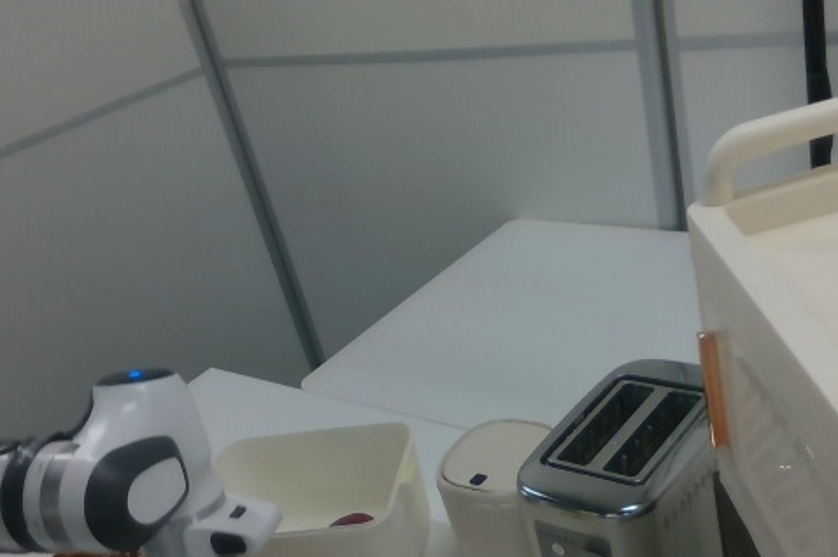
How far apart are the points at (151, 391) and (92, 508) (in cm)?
12.2
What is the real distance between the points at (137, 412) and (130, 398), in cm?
1.4
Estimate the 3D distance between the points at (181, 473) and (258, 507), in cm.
10.1
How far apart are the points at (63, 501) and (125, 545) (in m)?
0.061
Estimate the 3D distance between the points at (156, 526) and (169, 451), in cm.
6.6
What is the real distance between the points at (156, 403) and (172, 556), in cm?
14.7
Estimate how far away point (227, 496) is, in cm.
101.3
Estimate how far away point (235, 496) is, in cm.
101.7
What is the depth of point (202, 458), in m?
0.970
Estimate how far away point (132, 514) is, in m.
0.868
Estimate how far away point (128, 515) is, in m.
0.867
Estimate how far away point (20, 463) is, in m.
0.889
